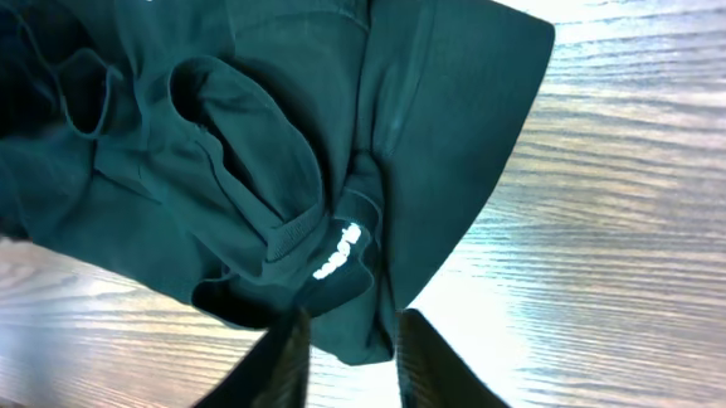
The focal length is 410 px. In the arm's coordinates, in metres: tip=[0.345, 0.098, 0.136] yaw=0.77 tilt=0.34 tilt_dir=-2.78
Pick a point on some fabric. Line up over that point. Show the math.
Fabric: pixel (235, 125)
Going straight down, the gripper lands at: (430, 178)
Offset right in the image ≈ -0.103 m
Offset up in the image ≈ 0.025 m
Image right, in the arm's axes = (cos(yaw), sin(yaw)) = (cos(0.77), sin(0.77)) = (0.718, 0.696)
Image up, in the arm's axes = (-sin(yaw), cos(yaw)) = (-0.696, 0.718)
Move = offset right · image right + offset up · image up = -0.103 · (0.718, 0.696) + 0.025 · (-0.696, 0.718) = (-0.091, -0.054) m
Target = tip + move = (0.345, 0.098) + (-0.091, -0.054) = (0.254, 0.044) m
Distance to move = √((-0.091)² + (-0.054)²) = 0.106 m
Lined up before moving (within 0.02 m)? 0.106 ≥ 0.02, so no
